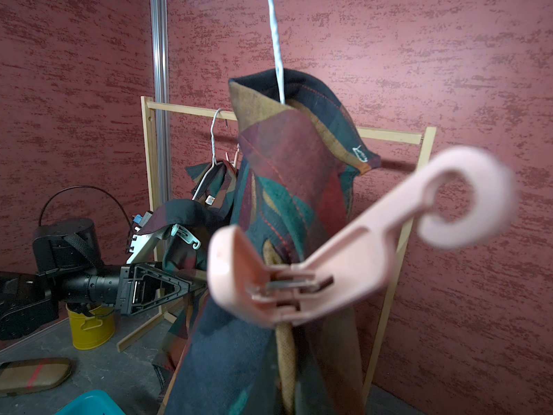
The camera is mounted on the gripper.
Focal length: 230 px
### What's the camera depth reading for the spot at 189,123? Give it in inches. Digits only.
31.3

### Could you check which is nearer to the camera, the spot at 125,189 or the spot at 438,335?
spot at 438,335

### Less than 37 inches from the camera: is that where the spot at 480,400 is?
yep

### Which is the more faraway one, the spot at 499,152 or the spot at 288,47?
spot at 288,47

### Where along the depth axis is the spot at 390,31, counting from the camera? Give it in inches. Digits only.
17.0

